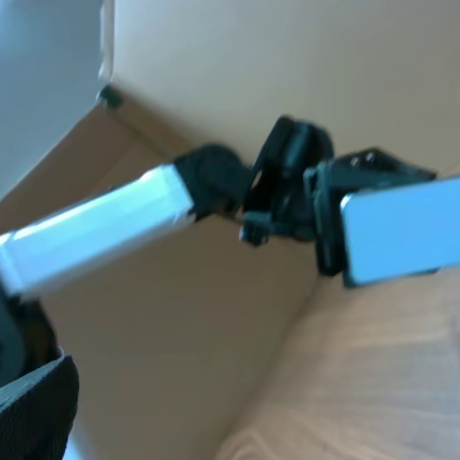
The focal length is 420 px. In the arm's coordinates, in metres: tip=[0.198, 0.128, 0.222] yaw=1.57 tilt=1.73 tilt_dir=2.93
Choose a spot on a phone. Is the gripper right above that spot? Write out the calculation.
Phone: at (428, 225)
Going straight down, the gripper lands: right of the picture
Offset right in the picture ~ 0.068 m (as if seen from straight overhead; perspective puts the point's pixel left of the landing spot)
Offset up in the picture ~ 0.215 m
Picture right, in the arm's axes = (cos(yaw), sin(yaw)) = (cos(1.57), sin(1.57)) = (0.001, 1.000)
Picture up, in the arm's axes = (-sin(yaw), cos(yaw)) = (-1.000, 0.001)
Move = offset right * picture right + offset up * picture up = 0.068 * (0.001, 1.000) + 0.215 * (-1.000, 0.001) = (-0.215, 0.068) m
New position = tip + move = (0.198, 0.128) + (-0.215, 0.068) = (-0.017, 0.196) m
Length of the move = sqrt((-0.215)**2 + 0.068**2) = 0.225 m
Lined up (within 0.02 m)? 0.225 >= 0.02, so no
